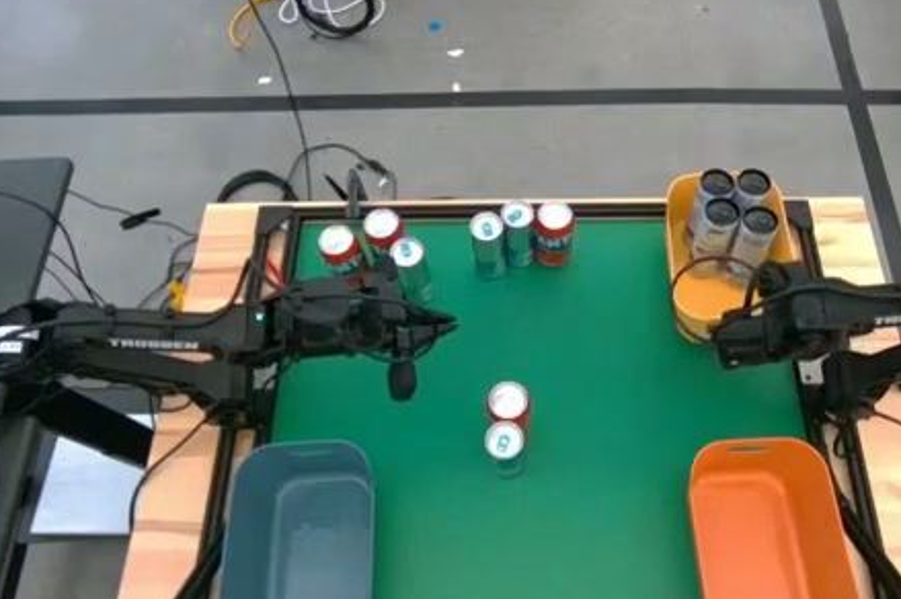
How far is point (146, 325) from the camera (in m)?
0.73
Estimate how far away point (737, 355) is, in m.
0.80
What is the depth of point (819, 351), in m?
0.76
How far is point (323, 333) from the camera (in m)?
0.76
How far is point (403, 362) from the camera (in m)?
0.81
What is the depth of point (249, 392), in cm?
92.5
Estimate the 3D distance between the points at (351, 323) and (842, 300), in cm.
56.9
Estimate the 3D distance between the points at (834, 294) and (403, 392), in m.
0.51
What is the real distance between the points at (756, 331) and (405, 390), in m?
0.43
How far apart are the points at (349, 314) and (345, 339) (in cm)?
3.2
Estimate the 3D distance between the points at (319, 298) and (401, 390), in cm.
15.2
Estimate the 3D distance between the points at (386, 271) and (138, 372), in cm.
33.1
